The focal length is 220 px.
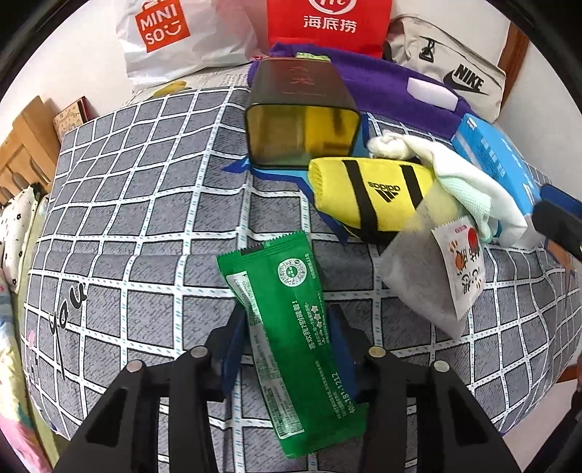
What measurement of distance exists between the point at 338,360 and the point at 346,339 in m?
0.011

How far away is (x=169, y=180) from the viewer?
0.162 metres

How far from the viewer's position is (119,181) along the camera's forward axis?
0.166 metres

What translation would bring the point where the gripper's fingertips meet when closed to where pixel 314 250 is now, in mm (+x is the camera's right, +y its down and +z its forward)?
(17, -36, 7)

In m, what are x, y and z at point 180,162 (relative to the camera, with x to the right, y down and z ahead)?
(-0.094, -0.079, 0.169)

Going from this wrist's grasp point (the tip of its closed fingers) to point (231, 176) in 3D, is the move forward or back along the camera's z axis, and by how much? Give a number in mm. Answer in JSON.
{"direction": "forward", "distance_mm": 35}

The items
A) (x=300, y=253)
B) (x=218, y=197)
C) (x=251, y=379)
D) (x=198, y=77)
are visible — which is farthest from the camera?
(x=198, y=77)

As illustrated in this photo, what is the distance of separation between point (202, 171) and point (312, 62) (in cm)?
15.4

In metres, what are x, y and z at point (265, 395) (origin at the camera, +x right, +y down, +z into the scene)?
(-0.011, 0.074, 0.099)

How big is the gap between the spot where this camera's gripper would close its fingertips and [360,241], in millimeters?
65

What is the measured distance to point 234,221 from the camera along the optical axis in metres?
0.144

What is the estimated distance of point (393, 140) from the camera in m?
0.146

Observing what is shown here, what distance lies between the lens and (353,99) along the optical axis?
0.421 feet

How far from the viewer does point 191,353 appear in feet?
0.241

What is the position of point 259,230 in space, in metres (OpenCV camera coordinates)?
(-0.018, -0.014, 0.143)

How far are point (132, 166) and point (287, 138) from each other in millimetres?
159

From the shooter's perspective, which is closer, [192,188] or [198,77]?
[192,188]

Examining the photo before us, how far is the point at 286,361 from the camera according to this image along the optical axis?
0.347 feet

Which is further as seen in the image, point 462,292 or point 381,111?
point 381,111

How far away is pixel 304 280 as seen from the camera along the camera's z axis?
4.73 inches

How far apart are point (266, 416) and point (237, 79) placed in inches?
15.55

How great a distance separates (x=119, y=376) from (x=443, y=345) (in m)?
0.178

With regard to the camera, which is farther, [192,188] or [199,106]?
[199,106]

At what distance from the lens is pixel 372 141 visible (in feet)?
0.502

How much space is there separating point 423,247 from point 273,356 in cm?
10.4

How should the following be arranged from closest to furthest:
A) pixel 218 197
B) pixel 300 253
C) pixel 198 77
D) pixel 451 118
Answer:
pixel 300 253 → pixel 218 197 → pixel 451 118 → pixel 198 77

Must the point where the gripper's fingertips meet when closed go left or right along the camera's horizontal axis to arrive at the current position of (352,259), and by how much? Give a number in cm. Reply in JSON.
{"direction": "right", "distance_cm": 4.1}
